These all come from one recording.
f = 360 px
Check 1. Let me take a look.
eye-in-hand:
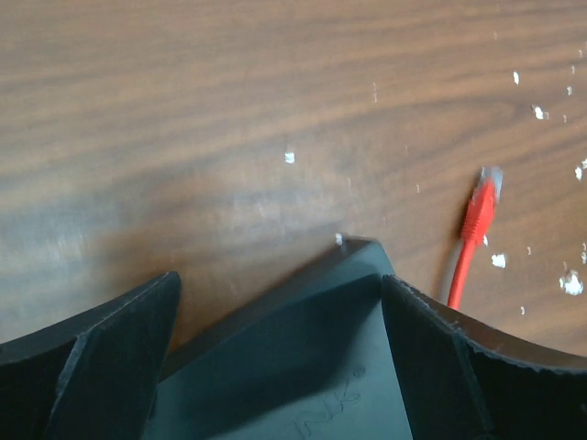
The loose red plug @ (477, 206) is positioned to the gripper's right.
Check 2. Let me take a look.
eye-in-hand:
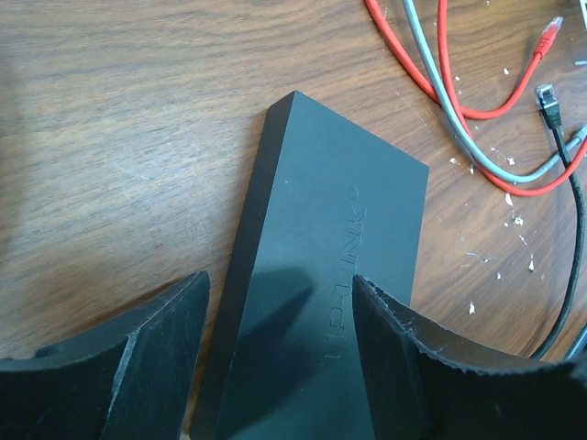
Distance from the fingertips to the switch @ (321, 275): 2.4cm.
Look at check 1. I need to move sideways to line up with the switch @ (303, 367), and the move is 0.9cm right.
